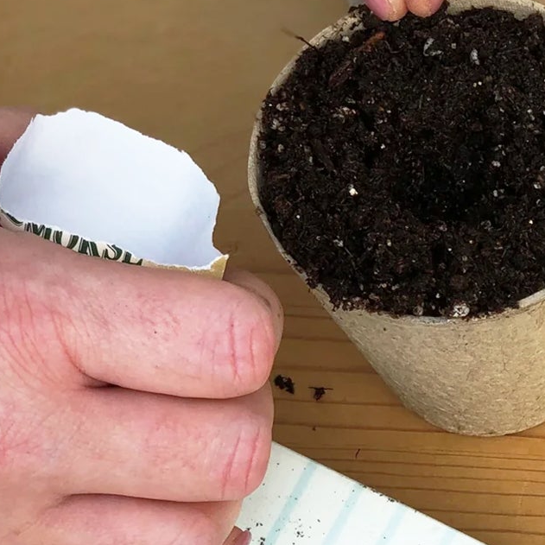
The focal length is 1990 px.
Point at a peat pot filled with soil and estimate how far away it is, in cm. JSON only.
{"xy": [458, 199], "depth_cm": 38.6}
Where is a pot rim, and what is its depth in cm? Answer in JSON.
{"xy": [465, 2], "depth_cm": 39.4}
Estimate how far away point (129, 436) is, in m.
0.333
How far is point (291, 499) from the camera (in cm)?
39.8
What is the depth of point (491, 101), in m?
0.384
